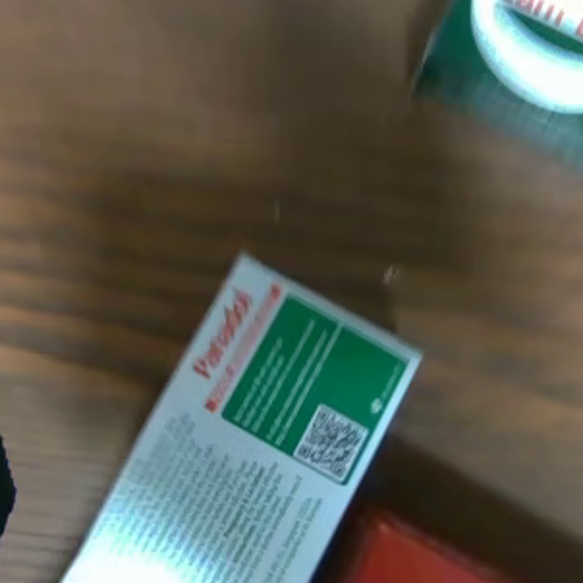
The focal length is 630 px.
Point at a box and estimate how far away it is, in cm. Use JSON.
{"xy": [263, 429], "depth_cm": 14.8}
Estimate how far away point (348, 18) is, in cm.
19.8
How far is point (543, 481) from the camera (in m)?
0.172
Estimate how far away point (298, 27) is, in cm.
19.7
